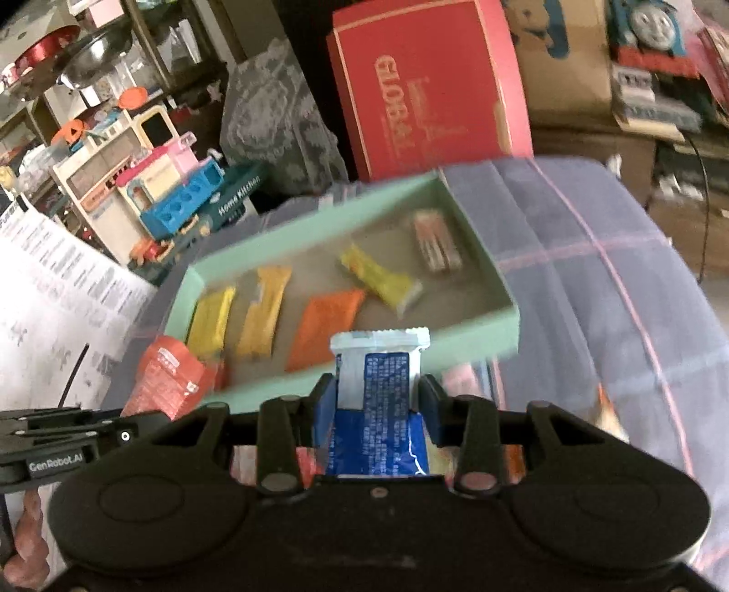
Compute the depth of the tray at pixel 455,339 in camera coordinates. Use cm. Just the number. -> 25.3
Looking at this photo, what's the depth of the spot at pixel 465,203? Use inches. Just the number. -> 17.3
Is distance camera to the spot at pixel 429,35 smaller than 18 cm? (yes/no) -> No.
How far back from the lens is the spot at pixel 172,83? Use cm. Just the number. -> 87.5
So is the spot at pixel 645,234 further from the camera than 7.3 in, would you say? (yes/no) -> Yes.
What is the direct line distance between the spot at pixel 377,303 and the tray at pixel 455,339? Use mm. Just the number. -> 125
